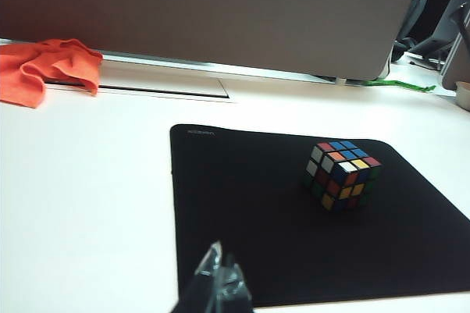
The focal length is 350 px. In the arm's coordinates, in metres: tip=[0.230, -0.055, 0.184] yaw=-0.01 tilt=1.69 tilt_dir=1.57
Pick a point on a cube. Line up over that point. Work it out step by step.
Cube: at (342, 174)
Going straight down, the gripper lands: below the image
Error right in the image ~ 0.119 m
Error up in the image ~ 0.258 m
Image right, in the arm's axes = (cos(yaw), sin(yaw)) = (cos(-0.01), sin(-0.01)) = (1.000, -0.010)
Image up, in the arm's axes = (-sin(yaw), cos(yaw)) = (0.010, 1.000)
Move = error right * image right + error up * image up = 0.119 * (1.000, -0.010) + 0.258 * (0.010, 1.000) = (0.122, 0.257) m
Target = tip + move = (0.230, -0.055) + (0.122, 0.257) = (0.352, 0.202) m
Distance to move = sqrt(0.122**2 + 0.257**2) = 0.284 m
Lined up before the move (within 0.02 m)? 0.284 >= 0.02, so no
